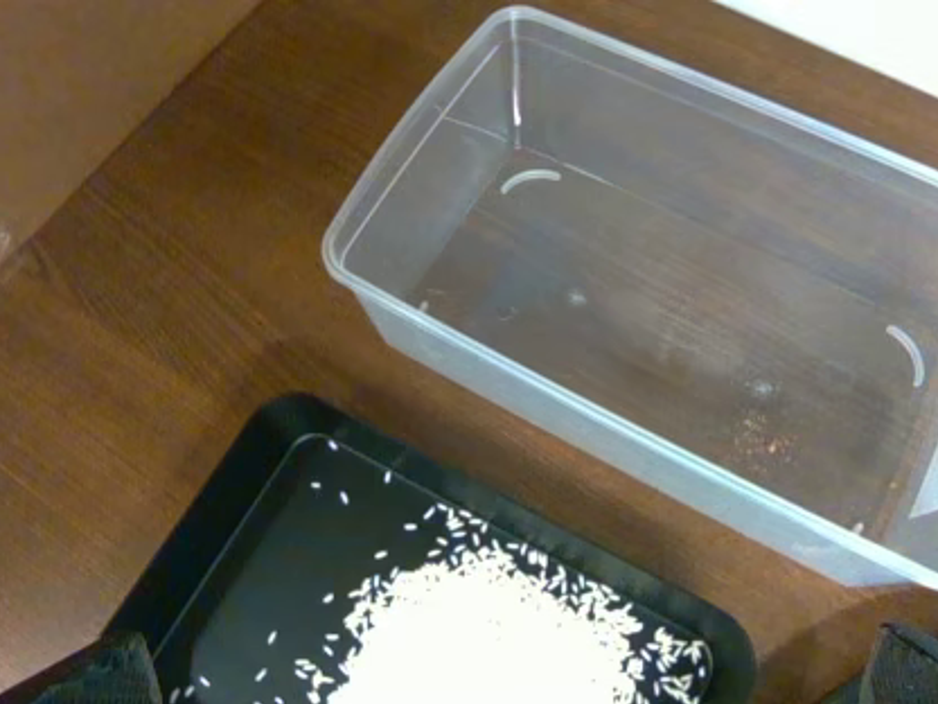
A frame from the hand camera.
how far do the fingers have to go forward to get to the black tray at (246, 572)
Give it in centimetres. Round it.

23 cm

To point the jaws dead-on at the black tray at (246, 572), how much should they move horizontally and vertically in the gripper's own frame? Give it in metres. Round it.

left 0.14 m, down 0.17 m

